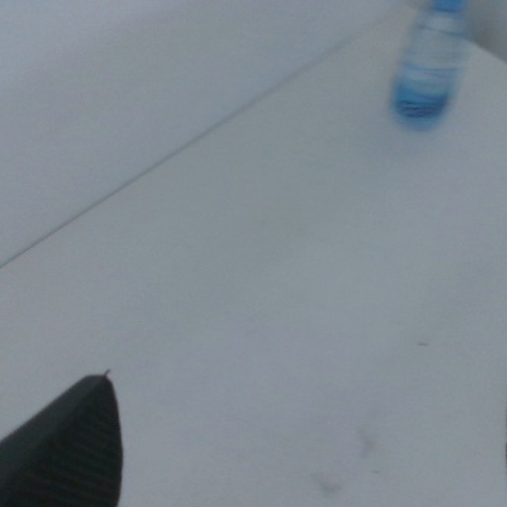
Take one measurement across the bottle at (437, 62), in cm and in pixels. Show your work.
Real size ≈ 6.2 cm
Opposite edges: (404, 53), (460, 69)
Size in pixels = √((460 - 404)² + (69 - 53)²) = 58 px
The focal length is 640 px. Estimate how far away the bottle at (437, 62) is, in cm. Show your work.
Distance from the camera = focal length × real size / size in pixels = 640 × 6.2 / 58 = 68.4 cm
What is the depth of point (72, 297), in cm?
60.6
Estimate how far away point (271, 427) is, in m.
0.536
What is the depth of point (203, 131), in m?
0.720
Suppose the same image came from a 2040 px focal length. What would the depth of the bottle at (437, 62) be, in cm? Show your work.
Distance from the camera = focal length × real size / size in pixels = 2040 × 6.2 / 58 = 218.1 cm
